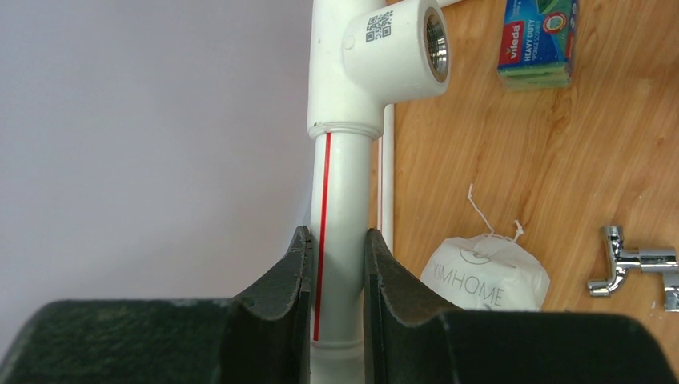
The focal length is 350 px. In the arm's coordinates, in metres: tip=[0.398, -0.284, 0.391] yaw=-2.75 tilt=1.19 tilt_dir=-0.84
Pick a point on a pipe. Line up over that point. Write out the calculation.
Pipe: pixel (380, 59)
Spot straight below the gripper: (521, 250)
Error right in the image: about 0.031 m (measured in the arm's xy plane; from this camera angle, the point appears left of the landing spot)
Error up in the image: about 0.063 m
Image right, in the arm's axes = (cos(yaw), sin(yaw)) = (cos(-2.75), sin(-2.75)) = (-0.924, -0.382)
Image up, in the arm's axes = (-sin(yaw), cos(yaw)) = (0.382, -0.924)
Move = error right * image right + error up * image up = 0.031 * (-0.924, -0.382) + 0.063 * (0.382, -0.924) = (-0.005, -0.070) m
Goal = tip + move = (0.398, -0.284) + (-0.005, -0.070) = (0.393, -0.354) m
Length of the move = sqrt((-0.005)^2 + (-0.070)^2) = 0.070 m
Lined up already (within 0.02 m)? 0.070 >= 0.02, so no
